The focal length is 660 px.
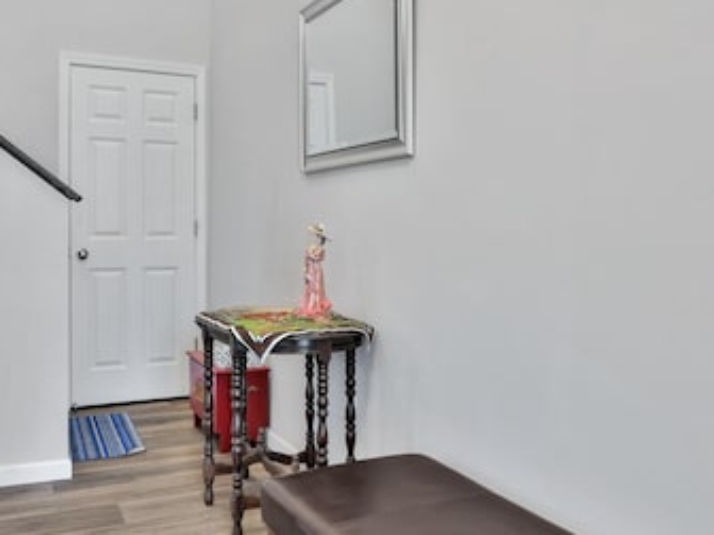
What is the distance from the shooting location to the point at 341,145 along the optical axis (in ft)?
8.20

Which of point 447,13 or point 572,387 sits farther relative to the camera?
point 447,13

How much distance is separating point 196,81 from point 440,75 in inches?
98.3

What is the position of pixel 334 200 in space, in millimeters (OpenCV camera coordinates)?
(-96, -270, 2602)

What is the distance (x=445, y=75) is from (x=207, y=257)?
2.51 m

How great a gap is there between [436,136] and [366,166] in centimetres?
44

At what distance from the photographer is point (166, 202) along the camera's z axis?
3989 millimetres

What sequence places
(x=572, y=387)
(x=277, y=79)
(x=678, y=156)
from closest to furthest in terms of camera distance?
(x=678, y=156) < (x=572, y=387) < (x=277, y=79)

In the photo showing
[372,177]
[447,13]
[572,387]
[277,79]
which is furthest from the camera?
[277,79]

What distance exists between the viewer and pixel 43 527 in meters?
2.33

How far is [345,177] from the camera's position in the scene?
2526 mm

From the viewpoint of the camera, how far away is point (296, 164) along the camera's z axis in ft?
9.60

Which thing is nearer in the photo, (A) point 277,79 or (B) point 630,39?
(B) point 630,39

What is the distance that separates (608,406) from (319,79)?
1.73 meters

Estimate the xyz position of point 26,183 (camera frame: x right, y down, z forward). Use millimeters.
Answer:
(-1416, -360, 2673)

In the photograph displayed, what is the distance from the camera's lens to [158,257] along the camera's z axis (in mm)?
3983

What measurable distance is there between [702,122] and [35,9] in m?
3.67

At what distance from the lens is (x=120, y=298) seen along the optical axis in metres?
3.88

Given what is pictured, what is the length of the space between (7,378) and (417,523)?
79.8 inches

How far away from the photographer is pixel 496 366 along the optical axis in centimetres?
180

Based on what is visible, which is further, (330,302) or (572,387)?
(330,302)

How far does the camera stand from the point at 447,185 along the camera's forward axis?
1.96 metres

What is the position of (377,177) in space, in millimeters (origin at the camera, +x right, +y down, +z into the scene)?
(65, -322, 2320)
